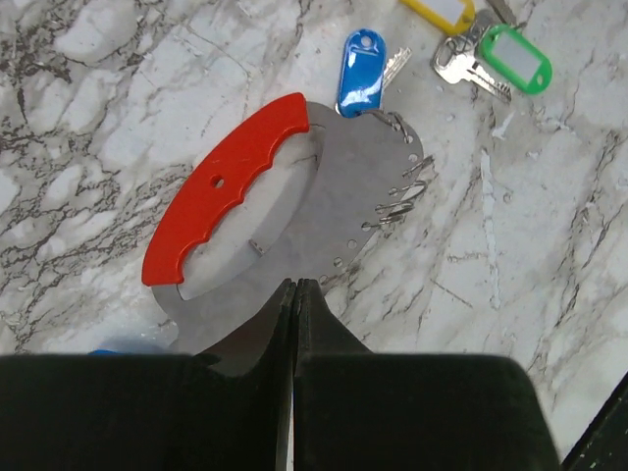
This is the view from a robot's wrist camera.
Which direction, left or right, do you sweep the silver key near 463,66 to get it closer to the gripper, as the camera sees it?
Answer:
Left.
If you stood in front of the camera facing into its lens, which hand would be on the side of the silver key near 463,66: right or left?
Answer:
Left.
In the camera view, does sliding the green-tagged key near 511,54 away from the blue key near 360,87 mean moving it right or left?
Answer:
Right.
